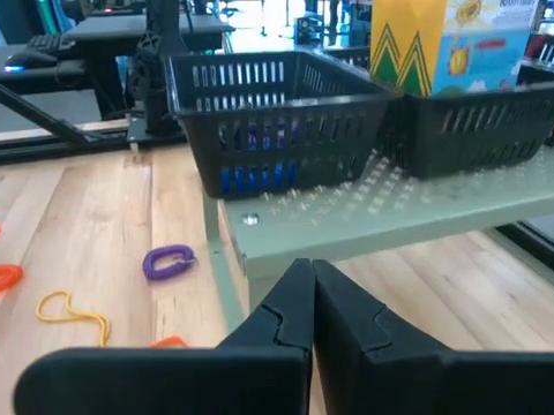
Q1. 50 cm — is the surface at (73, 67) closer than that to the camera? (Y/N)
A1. N

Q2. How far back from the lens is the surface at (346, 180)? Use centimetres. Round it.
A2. 21 cm

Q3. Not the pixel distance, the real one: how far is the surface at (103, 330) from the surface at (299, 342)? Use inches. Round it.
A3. 12 in

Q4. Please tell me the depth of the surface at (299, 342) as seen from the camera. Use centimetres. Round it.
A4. 6 cm

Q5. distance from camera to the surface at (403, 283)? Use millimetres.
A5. 362 mm

